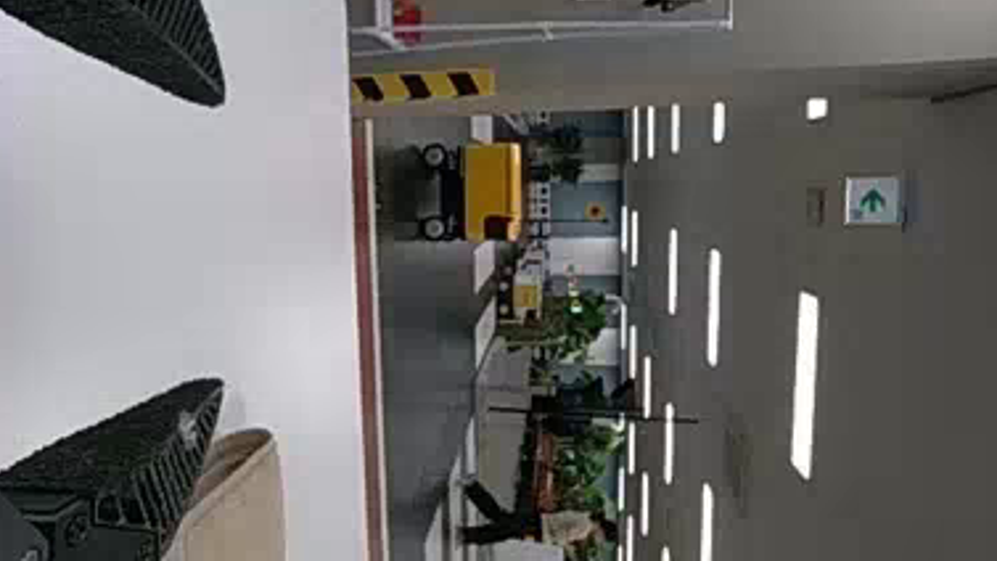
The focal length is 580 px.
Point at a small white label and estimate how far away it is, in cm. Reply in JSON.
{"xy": [874, 197], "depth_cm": 278.5}
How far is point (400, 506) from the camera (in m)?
3.704
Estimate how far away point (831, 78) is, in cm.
212.5
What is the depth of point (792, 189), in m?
4.240
